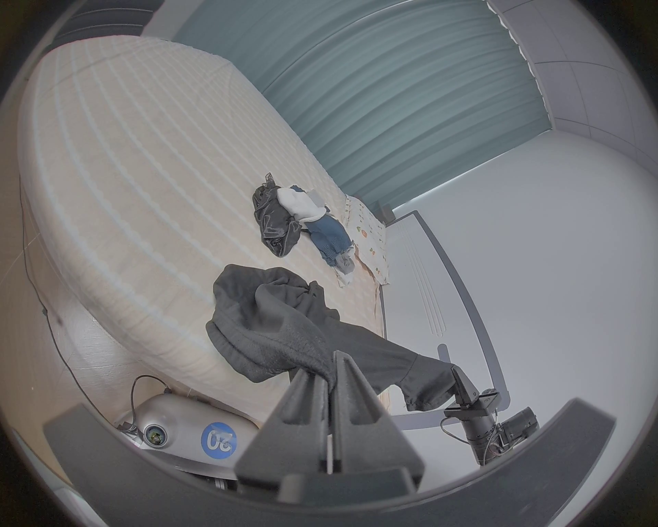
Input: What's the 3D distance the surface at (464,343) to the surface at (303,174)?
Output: 1.093 meters.
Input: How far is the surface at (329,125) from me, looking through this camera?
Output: 1.354 meters.
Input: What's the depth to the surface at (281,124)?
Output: 1.017 meters.
